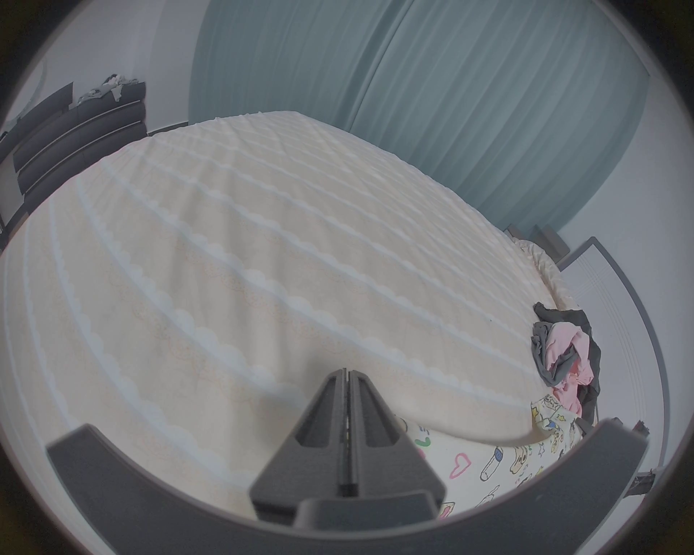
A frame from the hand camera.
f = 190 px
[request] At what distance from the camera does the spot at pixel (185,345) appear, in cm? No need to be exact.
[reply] Around 12 cm.
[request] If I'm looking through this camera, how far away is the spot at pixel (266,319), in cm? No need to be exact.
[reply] It's about 16 cm away.
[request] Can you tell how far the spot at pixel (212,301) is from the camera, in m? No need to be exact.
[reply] Approximately 0.15 m.
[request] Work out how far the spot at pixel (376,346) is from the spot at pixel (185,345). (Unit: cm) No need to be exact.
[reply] Straight line: 18 cm.
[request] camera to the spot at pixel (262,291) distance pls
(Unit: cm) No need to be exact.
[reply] Roughly 18 cm from the viewpoint.
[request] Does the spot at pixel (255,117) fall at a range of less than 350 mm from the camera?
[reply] No
